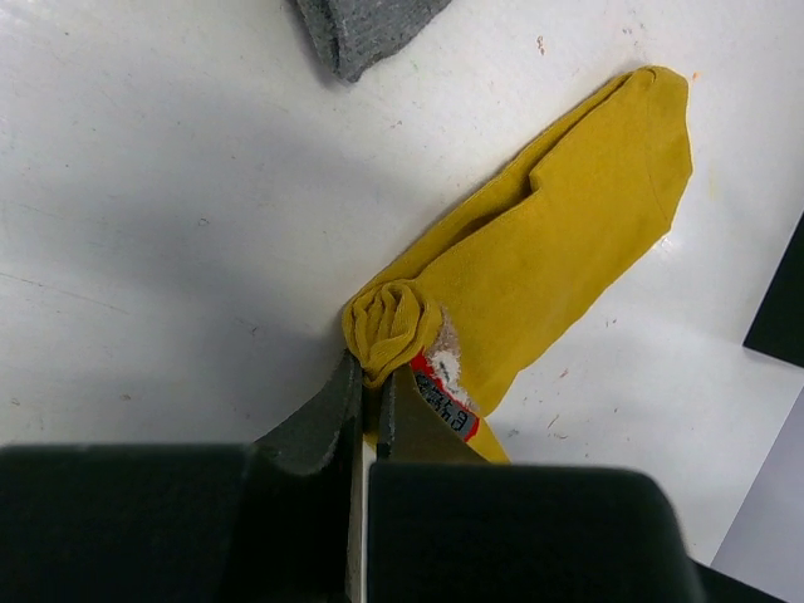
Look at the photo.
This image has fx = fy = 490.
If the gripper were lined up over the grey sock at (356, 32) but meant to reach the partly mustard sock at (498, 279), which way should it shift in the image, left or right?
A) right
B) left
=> A
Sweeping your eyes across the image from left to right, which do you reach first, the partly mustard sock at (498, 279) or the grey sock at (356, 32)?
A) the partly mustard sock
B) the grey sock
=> B
